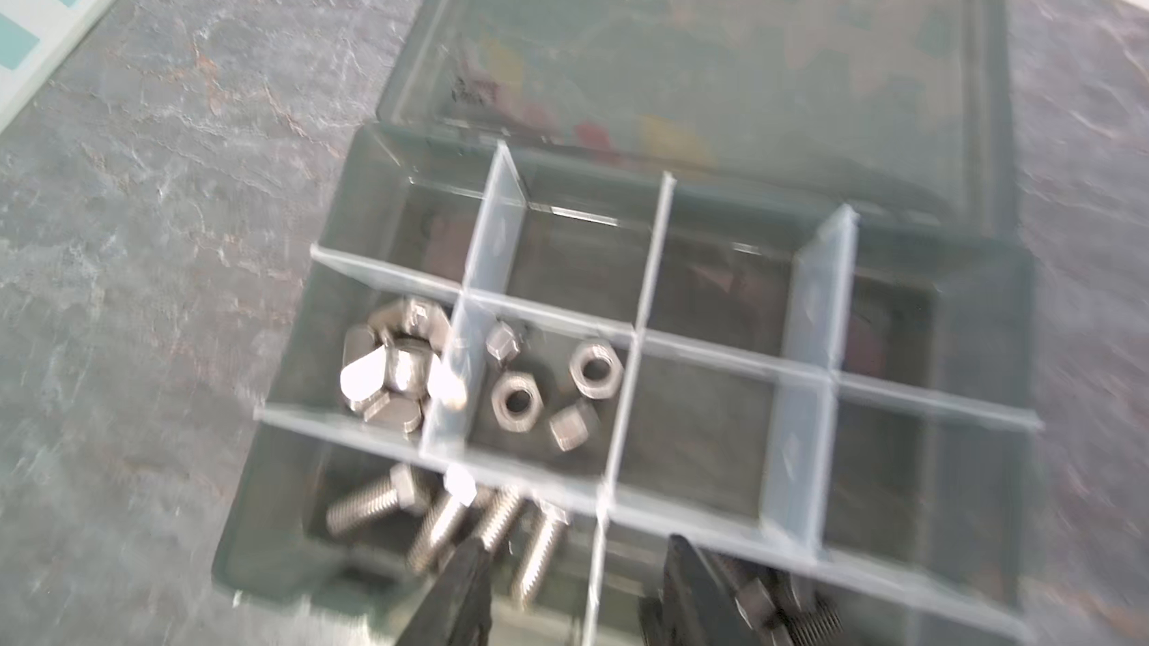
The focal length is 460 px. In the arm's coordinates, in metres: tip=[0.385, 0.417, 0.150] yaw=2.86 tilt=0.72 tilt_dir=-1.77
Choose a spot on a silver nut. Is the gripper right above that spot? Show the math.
Silver nut: at (516, 399)
Where the gripper would land: (586, 513)
Gap right in the picture ≈ -0.037 m
Gap up in the picture ≈ 0.042 m
Picture right, in the arm's axes = (cos(yaw), sin(yaw)) = (cos(2.86), sin(2.86)) = (-0.961, 0.278)
Picture up, in the arm's axes = (-sin(yaw), cos(yaw)) = (-0.278, -0.961)
Move = gap right · picture right + gap up · picture up = -0.037 · (-0.961, 0.278) + 0.042 · (-0.278, -0.961) = (0.024, -0.051) m
New position = tip + move = (0.385, 0.417) + (0.024, -0.051) = (0.409, 0.366) m
Length of the move = √(0.024² + (-0.051)²) = 0.056 m
Lined up (within 0.02 m)? 0.056 ≥ 0.02, so no
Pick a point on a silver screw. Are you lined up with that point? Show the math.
Silver screw: at (553, 521)
Where the gripper would land: (586, 513)
Gap right in the picture ≈ -0.016 m
Gap up in the picture ≈ -0.009 m
Picture right, in the arm's axes = (cos(yaw), sin(yaw)) = (cos(2.86), sin(2.86)) = (-0.961, 0.278)
Picture up, in the arm's axes = (-sin(yaw), cos(yaw)) = (-0.278, -0.961)
Move = gap right · picture right + gap up · picture up = -0.016 · (-0.961, 0.278) + (-0.009) · (-0.278, -0.961) = (0.018, 0.004) m
New position = tip + move = (0.385, 0.417) + (0.018, 0.004) = (0.403, 0.421) m
Length of the move = √(0.018² + 0.004²) = 0.018 m
Lined up (within 0.02 m)? 0.018 < 0.02, so yes
